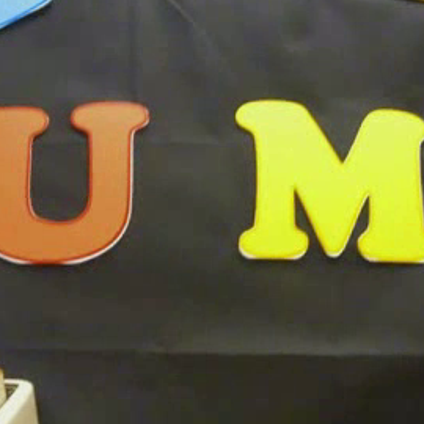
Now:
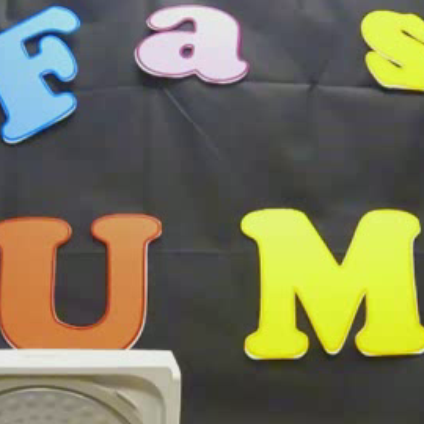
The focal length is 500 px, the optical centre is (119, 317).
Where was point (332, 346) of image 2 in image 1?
[333, 248]
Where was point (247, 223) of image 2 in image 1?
[243, 114]
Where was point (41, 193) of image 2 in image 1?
[15, 84]
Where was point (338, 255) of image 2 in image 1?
[340, 152]
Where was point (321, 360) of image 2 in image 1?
[321, 263]
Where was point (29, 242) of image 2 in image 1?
[1, 133]
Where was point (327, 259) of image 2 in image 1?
[329, 156]
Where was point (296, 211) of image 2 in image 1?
[295, 104]
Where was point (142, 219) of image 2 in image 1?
[127, 107]
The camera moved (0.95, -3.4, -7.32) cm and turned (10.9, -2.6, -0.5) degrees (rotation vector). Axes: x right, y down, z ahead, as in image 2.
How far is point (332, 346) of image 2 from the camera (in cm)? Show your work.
In image 1: (333, 248)
Lens distortion: too large to triangulate
Depth by eye ≈ 82.9 cm
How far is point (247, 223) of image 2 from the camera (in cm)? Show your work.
In image 1: (243, 114)
Lens distortion: too large to triangulate
Depth by eye ≈ 86.3 cm
